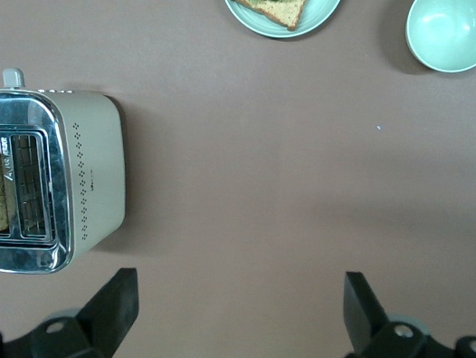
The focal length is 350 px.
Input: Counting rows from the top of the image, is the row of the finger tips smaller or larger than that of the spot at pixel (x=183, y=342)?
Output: The row number is smaller for the finger tips.
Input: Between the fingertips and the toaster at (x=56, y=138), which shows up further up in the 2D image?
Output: In the 2D image, the toaster at (x=56, y=138) appears further up.
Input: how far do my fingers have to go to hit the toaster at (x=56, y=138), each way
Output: Estimate: 25.9 centimetres left, 6.2 centimetres up and 29.5 centimetres forward.
